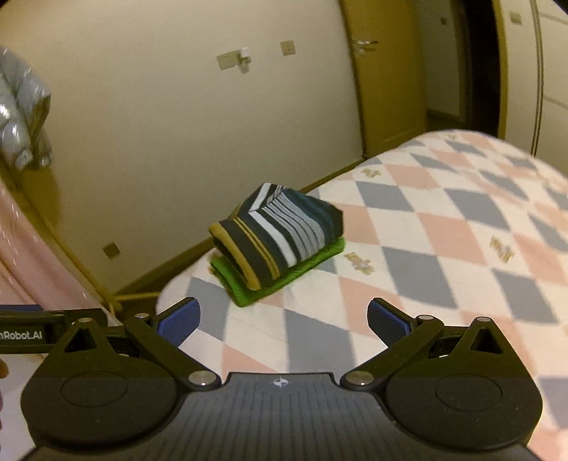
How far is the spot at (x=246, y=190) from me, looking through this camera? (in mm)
1659 millimetres, roughly.
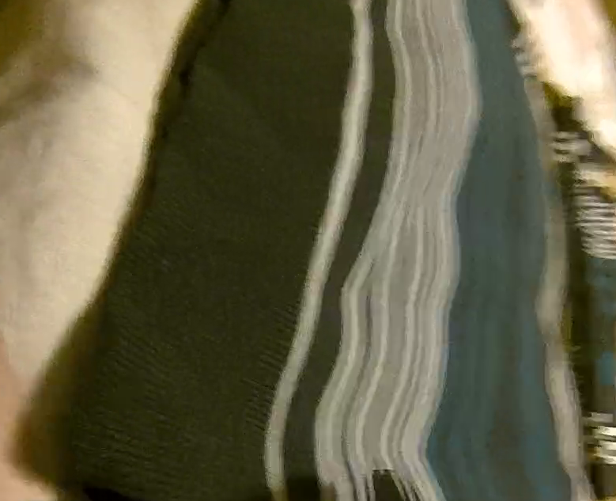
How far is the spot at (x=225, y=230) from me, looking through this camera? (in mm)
161 millimetres, roughly.
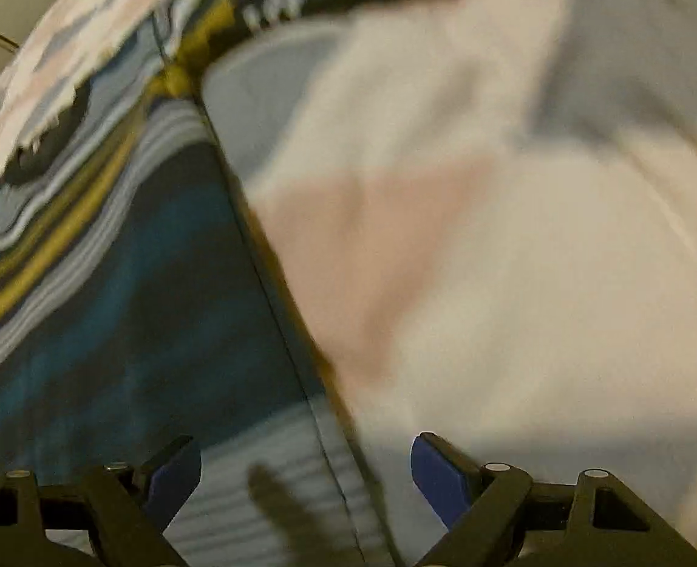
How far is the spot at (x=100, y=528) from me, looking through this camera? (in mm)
63 millimetres, roughly.
